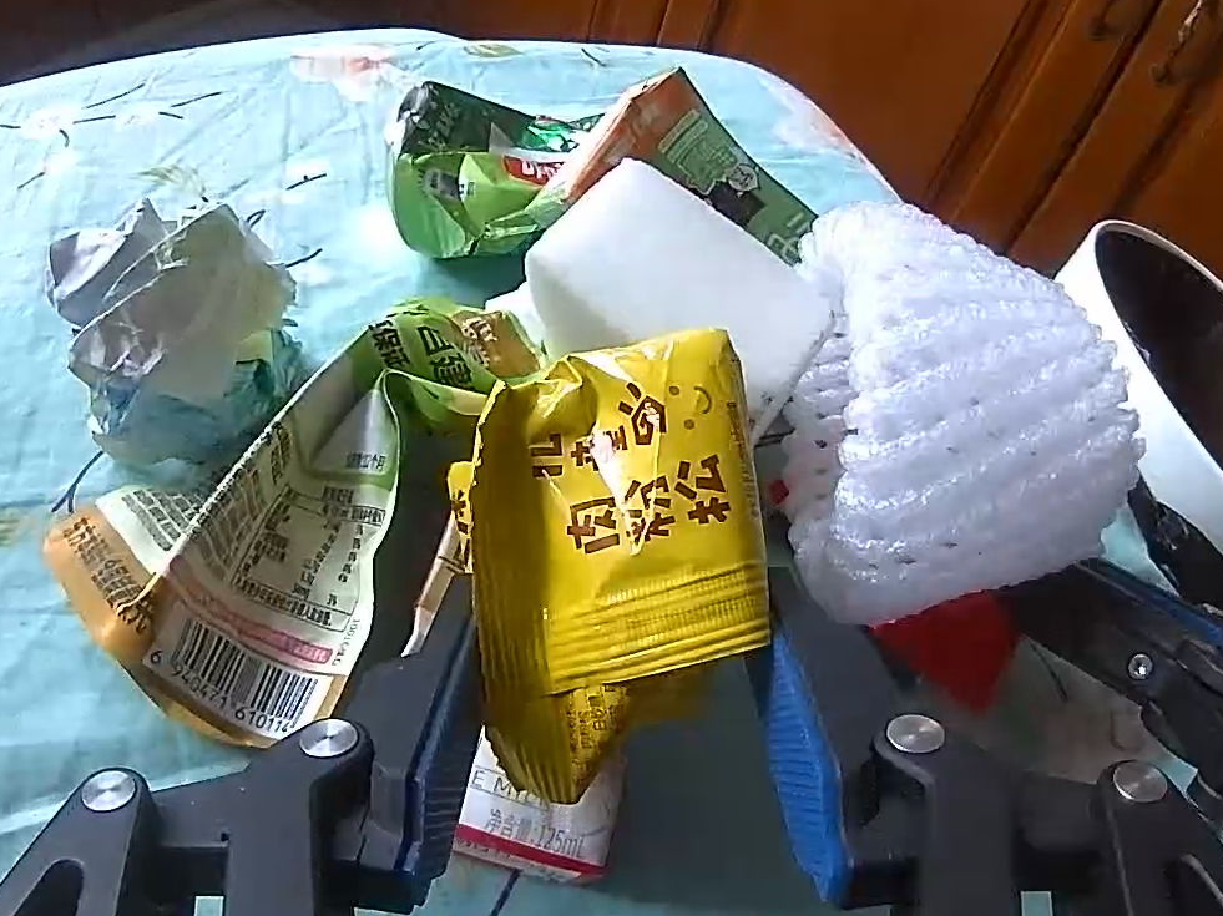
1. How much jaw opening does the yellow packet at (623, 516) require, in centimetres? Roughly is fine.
about 4 centimetres
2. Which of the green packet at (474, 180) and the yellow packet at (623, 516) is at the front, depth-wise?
the yellow packet
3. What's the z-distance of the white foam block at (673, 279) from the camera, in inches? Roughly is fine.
about 5 inches
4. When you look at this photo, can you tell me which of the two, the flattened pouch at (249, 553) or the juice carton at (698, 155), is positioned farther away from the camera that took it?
the juice carton
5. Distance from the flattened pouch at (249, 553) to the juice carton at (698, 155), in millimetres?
about 137 millimetres
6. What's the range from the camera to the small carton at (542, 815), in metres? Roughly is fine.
about 0.11 metres
